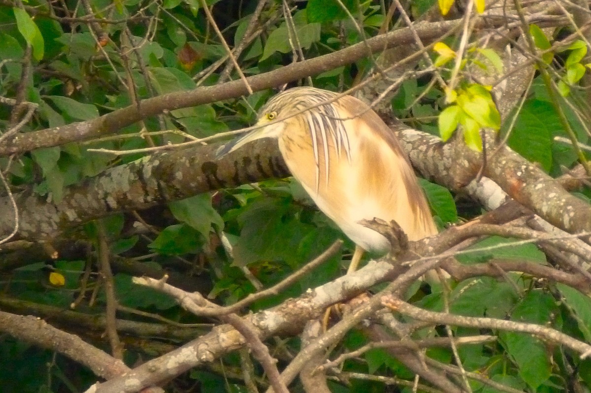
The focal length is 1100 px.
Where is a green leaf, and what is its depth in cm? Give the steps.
Location: (528, 343)
Edges: (532, 389), (534, 289)
Size in the image = √((534 − 532)² + (389 − 289)²) = 100 px
Physical size ≈ 11.3 cm
Distance = focal length × physical size ÷ size in the image = 1100 × 11.3 ÷ 100 = 124.3 cm
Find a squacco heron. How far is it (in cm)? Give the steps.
Location: (345, 163)
Edges: (274, 96), (425, 236)
Size in the image = √((425 − 274)² + (236 − 96)²) = 206 px
Physical size ≈ 26.2 cm
Distance = focal length × physical size ÷ size in the image = 1100 × 26.2 ÷ 206 = 139.9 cm
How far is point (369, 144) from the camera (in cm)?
139.4
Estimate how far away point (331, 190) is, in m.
1.40
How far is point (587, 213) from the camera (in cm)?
105.3
